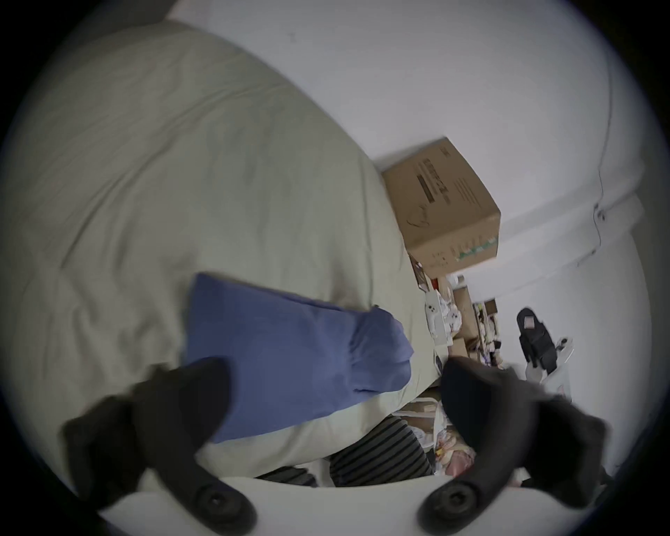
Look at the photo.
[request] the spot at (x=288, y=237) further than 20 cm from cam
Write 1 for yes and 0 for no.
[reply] 1
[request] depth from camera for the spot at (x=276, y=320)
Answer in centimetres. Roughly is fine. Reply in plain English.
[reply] Close to 23 cm.
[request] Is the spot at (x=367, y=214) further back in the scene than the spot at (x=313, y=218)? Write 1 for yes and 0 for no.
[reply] 1
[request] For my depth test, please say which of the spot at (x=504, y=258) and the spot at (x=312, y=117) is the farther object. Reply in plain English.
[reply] The spot at (x=504, y=258), it's more distant.
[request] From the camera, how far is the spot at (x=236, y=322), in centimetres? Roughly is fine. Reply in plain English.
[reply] It's roughly 19 cm from the lens.
